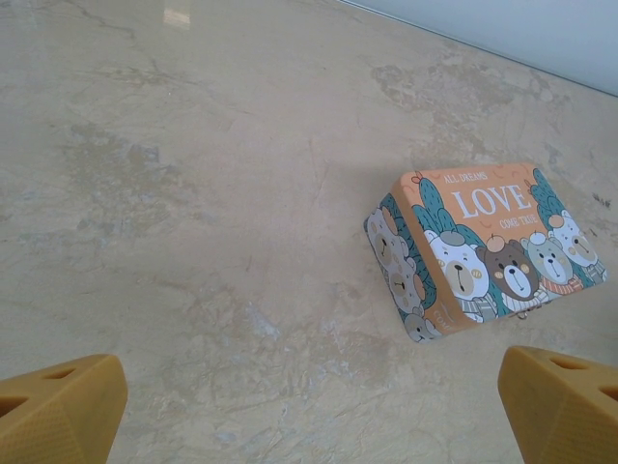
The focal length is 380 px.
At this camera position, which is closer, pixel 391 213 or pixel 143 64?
pixel 391 213

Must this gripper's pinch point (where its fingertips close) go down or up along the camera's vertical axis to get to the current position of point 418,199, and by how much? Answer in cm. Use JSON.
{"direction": "up", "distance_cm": 6.0}

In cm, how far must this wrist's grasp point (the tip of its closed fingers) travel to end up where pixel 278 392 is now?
19.1

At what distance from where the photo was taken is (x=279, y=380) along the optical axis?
0.887 ft

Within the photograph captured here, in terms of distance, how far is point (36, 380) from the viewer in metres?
0.077

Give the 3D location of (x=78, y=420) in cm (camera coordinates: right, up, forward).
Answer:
(-4.6, -3.8, 7.6)

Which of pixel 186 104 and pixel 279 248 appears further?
pixel 186 104

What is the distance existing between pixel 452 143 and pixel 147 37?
36.9cm

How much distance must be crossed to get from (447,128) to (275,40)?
241mm

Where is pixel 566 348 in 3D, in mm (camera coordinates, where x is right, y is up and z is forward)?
(256, -115, 368)

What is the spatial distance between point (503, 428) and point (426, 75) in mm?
437

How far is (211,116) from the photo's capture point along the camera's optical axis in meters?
0.368

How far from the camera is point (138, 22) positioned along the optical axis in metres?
0.398

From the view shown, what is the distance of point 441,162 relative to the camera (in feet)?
1.459

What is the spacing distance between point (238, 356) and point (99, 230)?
0.139 m

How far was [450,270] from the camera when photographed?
0.271 m

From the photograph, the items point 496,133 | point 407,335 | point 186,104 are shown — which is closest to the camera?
point 407,335

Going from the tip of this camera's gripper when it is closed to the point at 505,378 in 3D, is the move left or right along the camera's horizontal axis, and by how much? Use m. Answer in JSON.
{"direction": "right", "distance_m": 0.047}

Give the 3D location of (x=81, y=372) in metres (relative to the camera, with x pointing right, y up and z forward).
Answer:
(-0.047, -0.030, 0.079)

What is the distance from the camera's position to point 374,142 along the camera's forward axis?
424 mm

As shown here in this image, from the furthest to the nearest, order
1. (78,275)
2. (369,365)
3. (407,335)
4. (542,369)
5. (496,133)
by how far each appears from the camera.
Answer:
1. (496,133)
2. (407,335)
3. (369,365)
4. (78,275)
5. (542,369)

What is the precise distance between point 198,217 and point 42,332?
0.132m

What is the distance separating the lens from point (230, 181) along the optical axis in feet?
1.110

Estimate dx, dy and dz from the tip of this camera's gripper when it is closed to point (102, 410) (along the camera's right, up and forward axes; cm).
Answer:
(-4.8, -0.6, -0.9)

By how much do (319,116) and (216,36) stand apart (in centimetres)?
15.0

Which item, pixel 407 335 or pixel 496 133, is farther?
pixel 496 133

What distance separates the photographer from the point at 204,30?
16.75 inches
